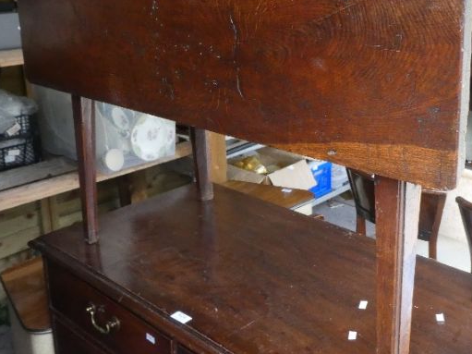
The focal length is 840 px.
camera to the tapered table leg at <395, 281> distance pls
(in cm) Round it. Answer in JSON.
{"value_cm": 142}

